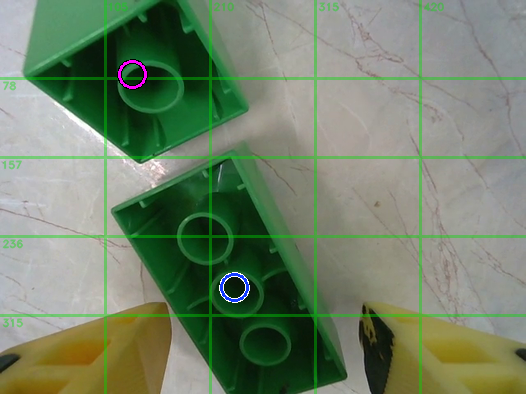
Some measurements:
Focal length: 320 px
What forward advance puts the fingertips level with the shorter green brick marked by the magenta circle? 0.6 cm.
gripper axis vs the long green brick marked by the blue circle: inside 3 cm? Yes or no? Yes.
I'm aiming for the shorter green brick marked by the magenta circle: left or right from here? Left.
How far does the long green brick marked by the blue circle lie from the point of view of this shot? 8.8 cm.
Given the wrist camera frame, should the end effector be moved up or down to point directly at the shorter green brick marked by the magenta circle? Up.
